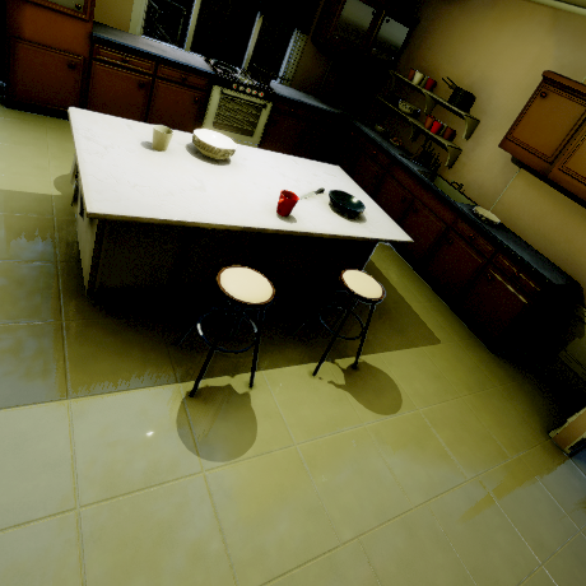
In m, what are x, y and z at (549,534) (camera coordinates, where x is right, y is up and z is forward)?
(1.51, -1.41, 2.40)

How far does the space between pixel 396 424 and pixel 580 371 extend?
2159mm

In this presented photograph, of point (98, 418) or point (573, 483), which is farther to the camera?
point (573, 483)

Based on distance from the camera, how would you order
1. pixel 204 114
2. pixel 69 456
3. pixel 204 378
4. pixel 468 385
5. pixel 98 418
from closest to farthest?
pixel 69 456 < pixel 98 418 < pixel 204 378 < pixel 468 385 < pixel 204 114

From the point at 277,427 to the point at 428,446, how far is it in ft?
3.30

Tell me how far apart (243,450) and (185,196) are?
4.37 feet

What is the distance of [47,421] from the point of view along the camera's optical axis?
1.90m

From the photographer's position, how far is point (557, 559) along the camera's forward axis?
2286 millimetres

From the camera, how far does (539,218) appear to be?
381cm

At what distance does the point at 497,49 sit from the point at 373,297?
3580 mm

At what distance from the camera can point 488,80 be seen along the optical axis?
4.19 meters

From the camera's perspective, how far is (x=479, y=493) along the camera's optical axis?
2.44 m

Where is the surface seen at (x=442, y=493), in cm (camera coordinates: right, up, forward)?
(86, -113, 234)

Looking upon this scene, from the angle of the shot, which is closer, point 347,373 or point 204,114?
point 347,373

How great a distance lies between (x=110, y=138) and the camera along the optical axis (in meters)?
2.35

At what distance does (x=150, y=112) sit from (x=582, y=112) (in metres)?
4.10

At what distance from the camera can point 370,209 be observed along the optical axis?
3.07 m

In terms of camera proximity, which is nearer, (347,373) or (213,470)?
(213,470)

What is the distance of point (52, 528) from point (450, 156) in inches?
181

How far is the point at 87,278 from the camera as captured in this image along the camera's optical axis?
7.57ft

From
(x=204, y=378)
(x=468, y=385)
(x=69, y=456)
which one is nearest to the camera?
(x=69, y=456)

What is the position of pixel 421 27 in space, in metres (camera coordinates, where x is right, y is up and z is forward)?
(1.66, 3.44, 4.92)

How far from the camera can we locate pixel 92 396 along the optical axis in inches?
80.6
